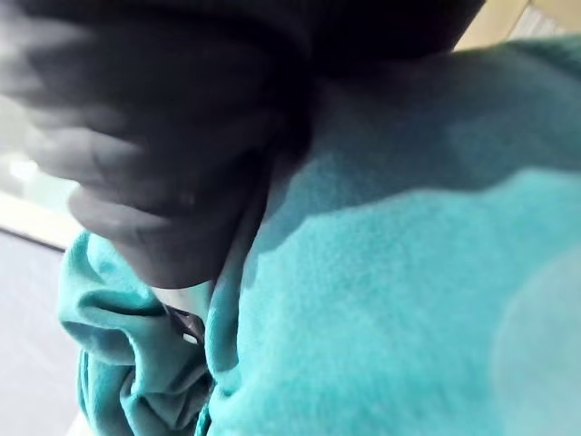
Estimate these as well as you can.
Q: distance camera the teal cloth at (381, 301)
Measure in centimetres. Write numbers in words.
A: Five centimetres.
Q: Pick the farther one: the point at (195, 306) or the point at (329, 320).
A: The point at (195, 306).
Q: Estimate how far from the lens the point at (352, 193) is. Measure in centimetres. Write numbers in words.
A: Six centimetres.
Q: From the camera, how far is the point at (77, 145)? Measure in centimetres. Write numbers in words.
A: Five centimetres.
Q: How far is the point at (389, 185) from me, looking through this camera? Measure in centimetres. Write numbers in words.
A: Six centimetres.
